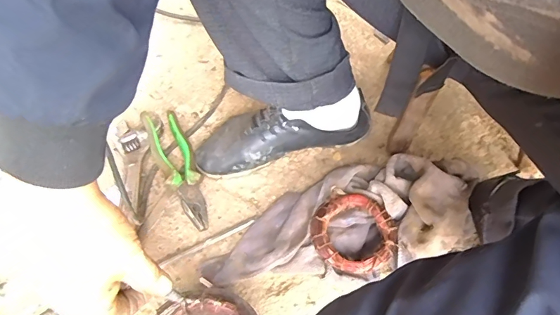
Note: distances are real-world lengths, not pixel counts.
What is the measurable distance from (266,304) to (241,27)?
13.41 inches

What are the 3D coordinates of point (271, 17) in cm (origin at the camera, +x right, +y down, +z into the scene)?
(-0.9, -15.3, 44.8)

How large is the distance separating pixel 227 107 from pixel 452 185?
35.8 centimetres

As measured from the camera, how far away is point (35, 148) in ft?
0.801

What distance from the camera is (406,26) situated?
402 mm

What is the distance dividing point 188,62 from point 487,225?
526mm

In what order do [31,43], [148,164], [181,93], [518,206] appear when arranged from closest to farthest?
1. [31,43]
2. [518,206]
3. [148,164]
4. [181,93]

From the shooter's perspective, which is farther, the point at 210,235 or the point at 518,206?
the point at 210,235

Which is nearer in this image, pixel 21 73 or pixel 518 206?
pixel 21 73

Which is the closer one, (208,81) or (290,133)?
(290,133)

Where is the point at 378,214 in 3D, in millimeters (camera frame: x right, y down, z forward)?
(129, 75, 534)

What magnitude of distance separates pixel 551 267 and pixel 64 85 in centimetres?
25.8

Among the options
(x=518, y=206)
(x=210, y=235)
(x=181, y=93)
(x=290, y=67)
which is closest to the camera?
(x=518, y=206)

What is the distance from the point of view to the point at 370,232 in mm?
556

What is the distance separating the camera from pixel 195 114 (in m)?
0.660

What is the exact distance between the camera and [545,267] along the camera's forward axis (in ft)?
0.584

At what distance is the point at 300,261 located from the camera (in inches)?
20.59

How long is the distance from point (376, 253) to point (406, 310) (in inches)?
11.65

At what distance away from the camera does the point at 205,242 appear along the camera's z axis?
0.539 metres

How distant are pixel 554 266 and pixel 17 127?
0.287 m

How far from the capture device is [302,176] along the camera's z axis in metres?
0.607

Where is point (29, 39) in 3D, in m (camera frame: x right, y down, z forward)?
(-0.130, -0.061, 0.212)

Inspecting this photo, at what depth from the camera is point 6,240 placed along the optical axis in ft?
1.789
